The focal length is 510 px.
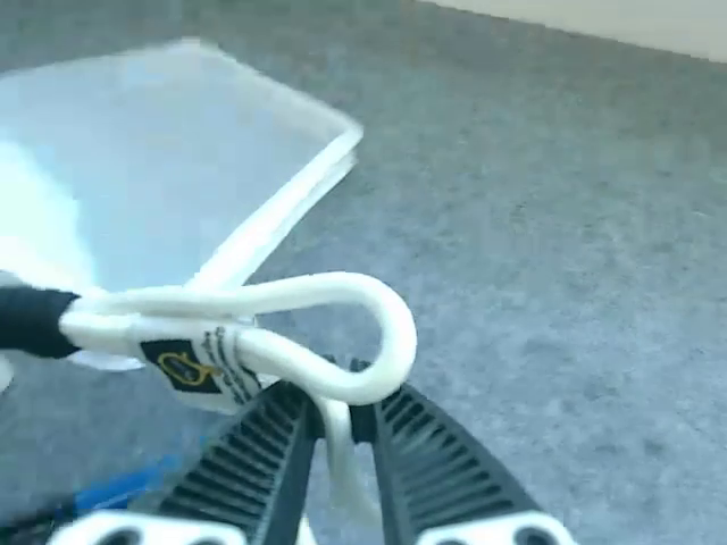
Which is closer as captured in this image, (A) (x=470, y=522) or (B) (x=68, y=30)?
(A) (x=470, y=522)

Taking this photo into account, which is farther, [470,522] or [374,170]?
[374,170]

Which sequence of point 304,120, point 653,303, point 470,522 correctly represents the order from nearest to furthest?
point 470,522, point 653,303, point 304,120

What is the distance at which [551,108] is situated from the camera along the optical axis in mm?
347

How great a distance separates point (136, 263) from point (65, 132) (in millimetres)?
108

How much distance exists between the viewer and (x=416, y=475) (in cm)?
8.9

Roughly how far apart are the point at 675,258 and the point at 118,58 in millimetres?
362

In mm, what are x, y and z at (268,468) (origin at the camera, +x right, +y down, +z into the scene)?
(-20, 35, 92)

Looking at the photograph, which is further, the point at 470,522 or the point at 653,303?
the point at 653,303

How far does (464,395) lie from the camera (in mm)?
223

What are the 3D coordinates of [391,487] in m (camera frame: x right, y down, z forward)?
(0.002, 0.037, 0.088)

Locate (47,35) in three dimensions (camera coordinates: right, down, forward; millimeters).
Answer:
(-224, -161, 346)

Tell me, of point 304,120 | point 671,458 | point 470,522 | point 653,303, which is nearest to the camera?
point 470,522

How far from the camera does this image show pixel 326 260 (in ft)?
0.849

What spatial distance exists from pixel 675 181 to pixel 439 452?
0.968 feet

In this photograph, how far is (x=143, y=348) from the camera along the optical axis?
0.119 m

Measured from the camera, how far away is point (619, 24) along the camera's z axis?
40.8 cm

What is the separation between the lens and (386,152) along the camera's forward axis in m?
0.306

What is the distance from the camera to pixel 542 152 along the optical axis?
0.320m

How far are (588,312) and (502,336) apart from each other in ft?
0.159

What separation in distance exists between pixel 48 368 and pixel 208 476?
0.169 meters

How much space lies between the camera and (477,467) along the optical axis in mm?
90

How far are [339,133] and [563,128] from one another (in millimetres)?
147
